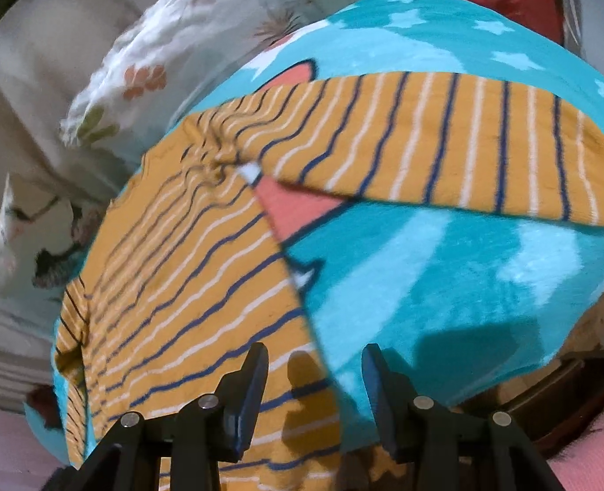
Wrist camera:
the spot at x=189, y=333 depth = 7.3 in.
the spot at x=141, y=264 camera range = 10.5 in.
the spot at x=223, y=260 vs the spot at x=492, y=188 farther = The spot at x=223, y=260.
